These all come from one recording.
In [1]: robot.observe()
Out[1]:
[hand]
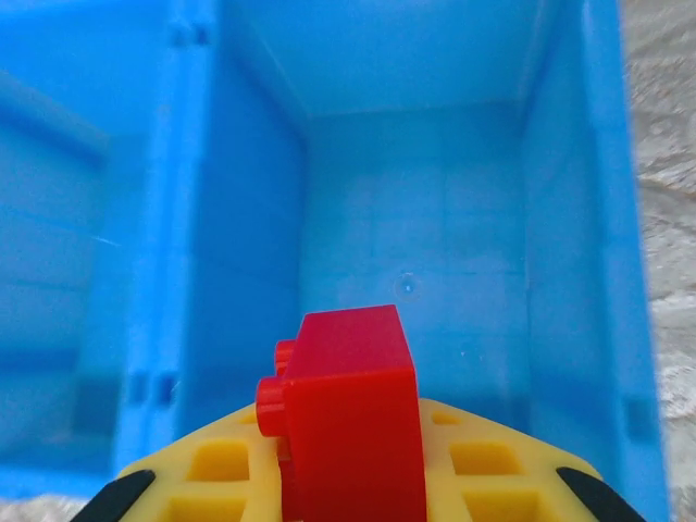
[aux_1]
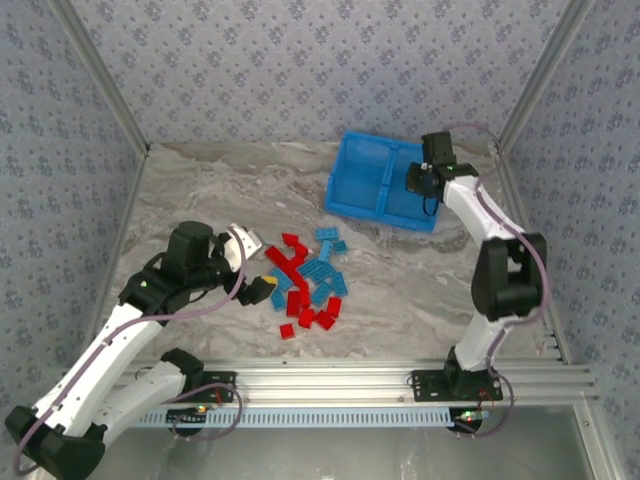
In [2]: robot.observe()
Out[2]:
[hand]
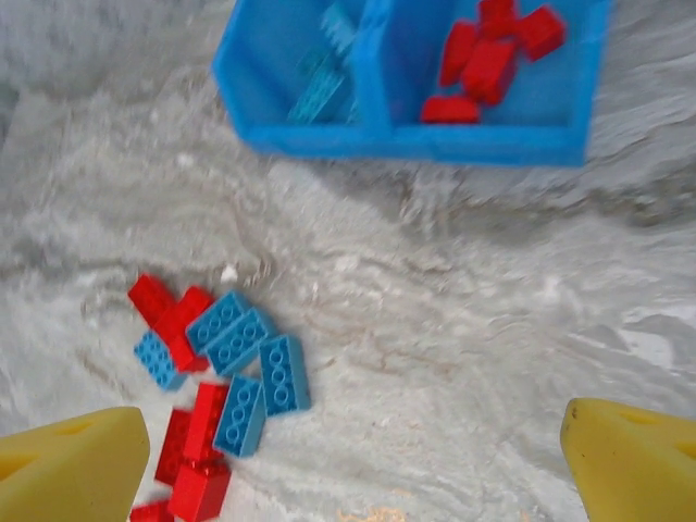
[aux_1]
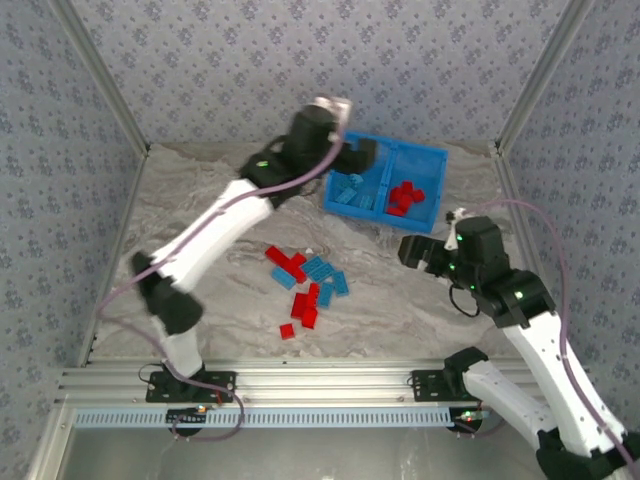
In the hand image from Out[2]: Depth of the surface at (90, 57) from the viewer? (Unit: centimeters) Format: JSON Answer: {"value_cm": 70.2}
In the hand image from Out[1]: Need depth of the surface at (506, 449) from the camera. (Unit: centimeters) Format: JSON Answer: {"value_cm": 6.8}
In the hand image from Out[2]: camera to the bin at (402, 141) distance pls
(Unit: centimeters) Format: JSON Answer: {"value_cm": 33.7}
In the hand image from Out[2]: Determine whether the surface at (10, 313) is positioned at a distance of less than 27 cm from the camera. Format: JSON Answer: {"value": false}
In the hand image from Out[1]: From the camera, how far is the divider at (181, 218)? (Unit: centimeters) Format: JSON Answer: {"value_cm": 15.2}
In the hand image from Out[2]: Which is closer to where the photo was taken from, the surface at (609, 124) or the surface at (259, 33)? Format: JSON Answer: {"value": "surface at (609, 124)"}
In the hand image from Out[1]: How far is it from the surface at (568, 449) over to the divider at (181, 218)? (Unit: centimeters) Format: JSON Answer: {"value_cm": 16.0}
